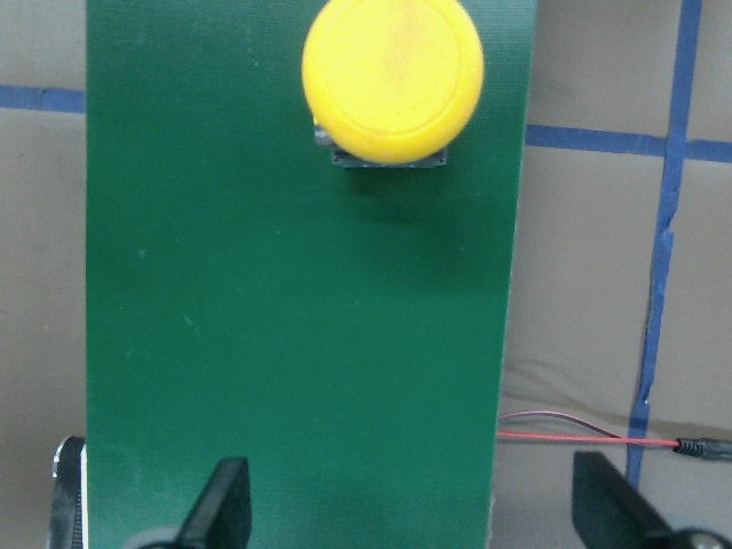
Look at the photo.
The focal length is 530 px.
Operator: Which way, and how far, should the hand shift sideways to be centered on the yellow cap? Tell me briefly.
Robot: Roughly 0.006 m to the left.
